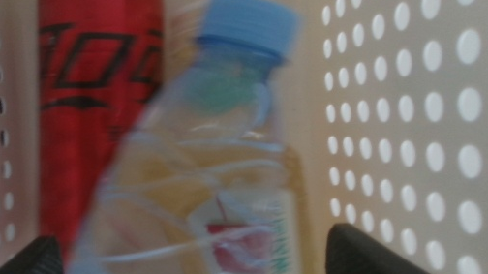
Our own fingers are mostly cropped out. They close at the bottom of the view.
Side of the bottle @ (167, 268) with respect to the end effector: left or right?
left
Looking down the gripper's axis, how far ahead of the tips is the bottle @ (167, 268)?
about 43 millimetres
